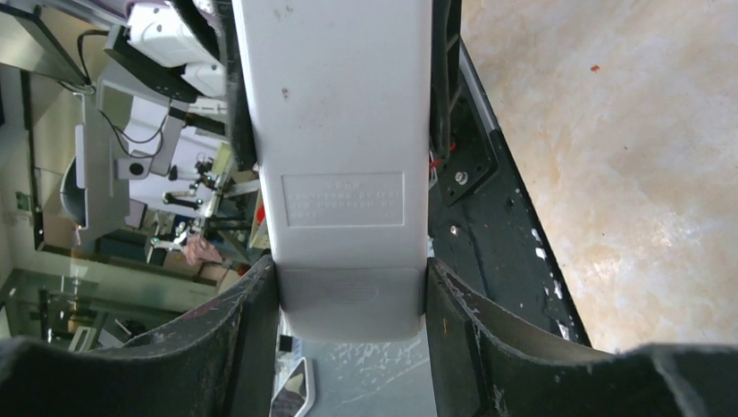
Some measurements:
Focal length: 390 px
> Along the viewing direction, how far away is the surface at (141,62) in cm?
39.6 cm, roughly.
> What depth does the camera see the surface at (507,396) at in cm?
The depth is 6.4 cm.
> For this image, determine the depth of the surface at (505,283). Measure in cm.
That's 31.5 cm.
> depth of the surface at (695,66)
Measure in cm.
It's roughly 23.7 cm from the lens.
> Say the depth of the surface at (700,281). Measure in cm.
Approximately 20.3 cm.
> Distance between the surface at (225,16) and the surface at (700,281) please
Measure in cm.
I get 25.3 cm.
> Estimate how far from the lens the surface at (46,274) is. Measure in cm.
About 415.6 cm.
